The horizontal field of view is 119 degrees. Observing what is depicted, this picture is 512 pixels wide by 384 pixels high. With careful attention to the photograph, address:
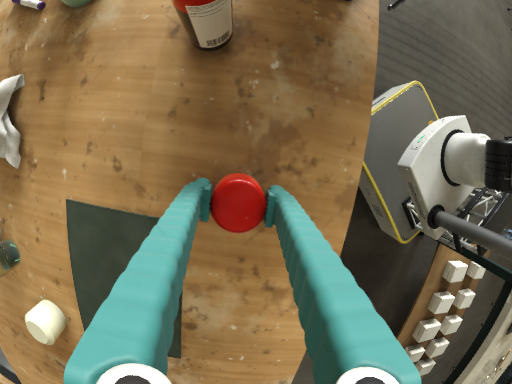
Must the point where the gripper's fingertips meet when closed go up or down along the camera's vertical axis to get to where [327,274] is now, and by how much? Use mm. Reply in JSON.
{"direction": "down", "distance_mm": 26}

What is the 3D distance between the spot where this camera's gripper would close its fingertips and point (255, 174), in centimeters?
6.1

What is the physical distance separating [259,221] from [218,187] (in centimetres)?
6.0

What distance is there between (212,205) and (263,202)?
0.057m

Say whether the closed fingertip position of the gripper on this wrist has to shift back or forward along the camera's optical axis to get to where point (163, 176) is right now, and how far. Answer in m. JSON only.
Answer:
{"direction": "forward", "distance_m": 0.034}

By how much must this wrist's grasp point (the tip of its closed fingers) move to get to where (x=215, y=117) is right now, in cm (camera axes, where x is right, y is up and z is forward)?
(-3.4, 11.5, 2.4)

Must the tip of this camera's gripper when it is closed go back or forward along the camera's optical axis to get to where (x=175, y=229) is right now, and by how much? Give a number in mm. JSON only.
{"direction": "back", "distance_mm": 160}

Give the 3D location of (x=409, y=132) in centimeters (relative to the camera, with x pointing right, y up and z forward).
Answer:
(69.1, 26.8, 94.3)

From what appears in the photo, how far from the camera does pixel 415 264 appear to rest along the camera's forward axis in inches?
55.55

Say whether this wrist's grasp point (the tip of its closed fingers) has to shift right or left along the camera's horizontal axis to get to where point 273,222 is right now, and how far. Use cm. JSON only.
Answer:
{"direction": "right", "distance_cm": 4.2}

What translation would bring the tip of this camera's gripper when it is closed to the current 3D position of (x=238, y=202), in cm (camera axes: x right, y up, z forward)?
(0.3, 0.1, -2.9)

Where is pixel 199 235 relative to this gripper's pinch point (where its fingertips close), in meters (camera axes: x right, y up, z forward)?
(-0.062, -0.052, 0.054)

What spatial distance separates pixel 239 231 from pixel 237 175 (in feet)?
0.220

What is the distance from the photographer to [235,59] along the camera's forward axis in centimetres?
31.2

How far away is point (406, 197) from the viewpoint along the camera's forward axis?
100.0cm

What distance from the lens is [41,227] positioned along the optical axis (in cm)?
33.3

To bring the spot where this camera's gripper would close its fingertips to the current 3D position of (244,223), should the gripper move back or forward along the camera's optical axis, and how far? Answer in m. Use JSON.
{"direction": "back", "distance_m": 0.024}

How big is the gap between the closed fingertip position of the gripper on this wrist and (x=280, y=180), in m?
0.080

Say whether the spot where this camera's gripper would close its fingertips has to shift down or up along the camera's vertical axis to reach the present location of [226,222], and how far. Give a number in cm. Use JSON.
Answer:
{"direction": "down", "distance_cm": 2.2}

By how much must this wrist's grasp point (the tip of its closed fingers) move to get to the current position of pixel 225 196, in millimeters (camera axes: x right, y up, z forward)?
(-12, 7, -32)
